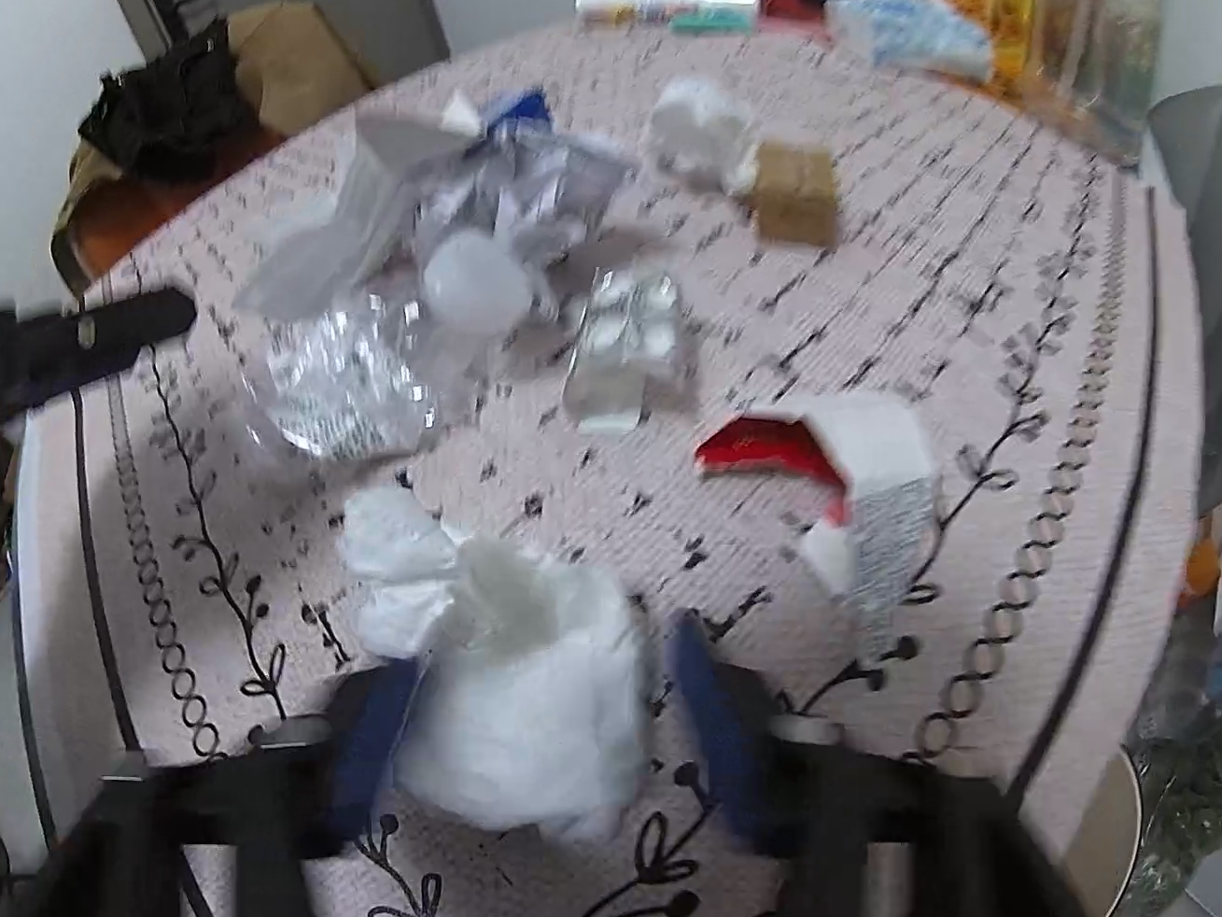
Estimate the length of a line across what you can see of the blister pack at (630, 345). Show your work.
True size ≈ 4.7 cm
Endpoints: (630, 269), (630, 428)
Size in the image = 428 - 269 = 159 px
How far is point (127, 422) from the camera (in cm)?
23.4
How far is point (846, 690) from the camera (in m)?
0.111
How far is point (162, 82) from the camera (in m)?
0.519
